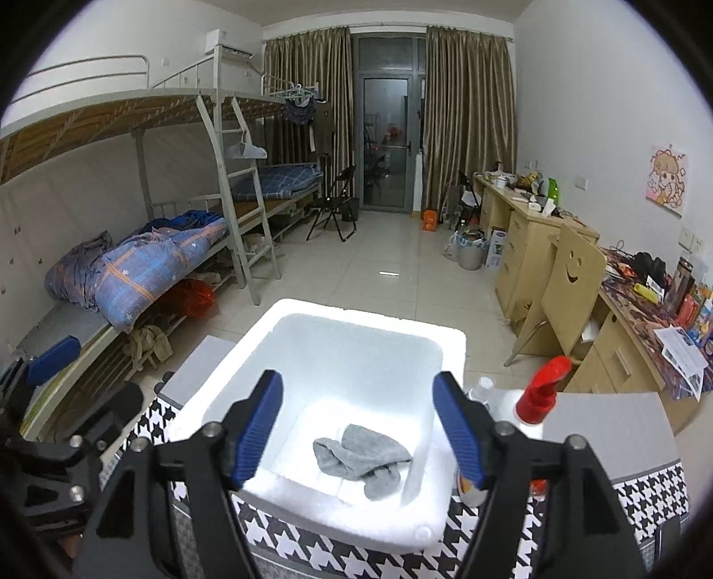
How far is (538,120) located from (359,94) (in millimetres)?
2237

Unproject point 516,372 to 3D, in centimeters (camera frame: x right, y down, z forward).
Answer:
(90.2, 38.5, 132.2)

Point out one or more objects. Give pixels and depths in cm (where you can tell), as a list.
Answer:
- grey sock [360,458]: 25.0 cm
- houndstooth-patterned table [641,495]
- clear bottle [479,388]
- white foam box [285,332]: 24.7 cm
- wooden chair [566,284]: 84.7 cm
- red-capped spray bottle [541,391]: 14.9 cm

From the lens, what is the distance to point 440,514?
0.10m

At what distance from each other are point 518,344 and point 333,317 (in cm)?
142.8

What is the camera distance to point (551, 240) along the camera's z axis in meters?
1.01

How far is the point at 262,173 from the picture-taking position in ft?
9.86

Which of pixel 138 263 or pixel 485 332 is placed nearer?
pixel 138 263

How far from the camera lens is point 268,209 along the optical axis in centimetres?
233.6

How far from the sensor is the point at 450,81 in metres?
2.36

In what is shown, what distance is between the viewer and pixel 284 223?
9.488 ft

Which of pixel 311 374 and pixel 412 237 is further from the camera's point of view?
pixel 412 237

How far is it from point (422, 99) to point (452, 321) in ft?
9.59

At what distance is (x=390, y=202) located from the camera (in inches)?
142.87

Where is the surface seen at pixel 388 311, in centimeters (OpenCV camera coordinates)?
(20.6, 5.0, 178.6)

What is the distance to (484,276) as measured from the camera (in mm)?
2191

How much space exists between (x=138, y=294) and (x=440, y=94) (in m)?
3.56
